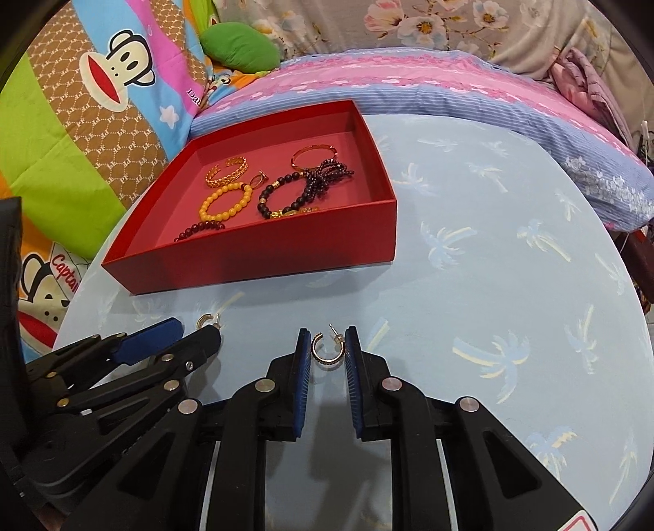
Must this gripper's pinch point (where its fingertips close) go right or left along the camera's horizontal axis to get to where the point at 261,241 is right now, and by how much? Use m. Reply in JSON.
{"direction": "left", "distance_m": 0.040}

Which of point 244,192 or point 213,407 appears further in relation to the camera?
point 244,192

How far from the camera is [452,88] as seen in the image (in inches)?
13.62

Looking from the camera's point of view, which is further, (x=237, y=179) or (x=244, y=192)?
(x=237, y=179)

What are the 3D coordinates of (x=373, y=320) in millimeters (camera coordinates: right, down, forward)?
(27, 27, 145)

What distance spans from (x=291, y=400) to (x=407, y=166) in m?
0.238

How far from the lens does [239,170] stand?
0.277 metres

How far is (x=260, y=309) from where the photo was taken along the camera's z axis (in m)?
0.163

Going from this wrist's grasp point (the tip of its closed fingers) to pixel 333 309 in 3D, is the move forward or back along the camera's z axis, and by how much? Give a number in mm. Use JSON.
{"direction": "forward", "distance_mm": 25}

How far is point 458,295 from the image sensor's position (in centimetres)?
14.3

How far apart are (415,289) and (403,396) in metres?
0.091

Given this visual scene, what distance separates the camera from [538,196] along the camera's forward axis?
0.183 m

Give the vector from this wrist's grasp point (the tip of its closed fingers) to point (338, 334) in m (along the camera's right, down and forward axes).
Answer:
(0.005, -0.002, 0.015)

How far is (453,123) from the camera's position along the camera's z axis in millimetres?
297

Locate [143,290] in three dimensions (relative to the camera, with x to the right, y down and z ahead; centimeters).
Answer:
(-16.8, 1.4, 18.6)

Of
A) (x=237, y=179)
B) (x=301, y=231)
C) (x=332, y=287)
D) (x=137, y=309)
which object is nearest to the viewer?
(x=301, y=231)

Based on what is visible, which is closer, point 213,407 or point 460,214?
point 213,407

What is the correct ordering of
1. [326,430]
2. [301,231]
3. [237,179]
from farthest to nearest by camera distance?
[237,179]
[301,231]
[326,430]

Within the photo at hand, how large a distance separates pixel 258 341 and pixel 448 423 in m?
0.118

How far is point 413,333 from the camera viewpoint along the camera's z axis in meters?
0.135

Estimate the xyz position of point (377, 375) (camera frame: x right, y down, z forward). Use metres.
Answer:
(0.018, 0.037, 0.087)

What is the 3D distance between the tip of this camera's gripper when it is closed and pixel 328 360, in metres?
0.011

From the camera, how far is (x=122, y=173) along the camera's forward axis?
0.999ft

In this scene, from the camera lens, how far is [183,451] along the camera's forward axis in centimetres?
4.6

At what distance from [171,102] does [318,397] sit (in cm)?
61.2

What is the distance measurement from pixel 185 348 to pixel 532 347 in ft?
0.657

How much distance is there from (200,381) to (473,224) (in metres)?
0.228
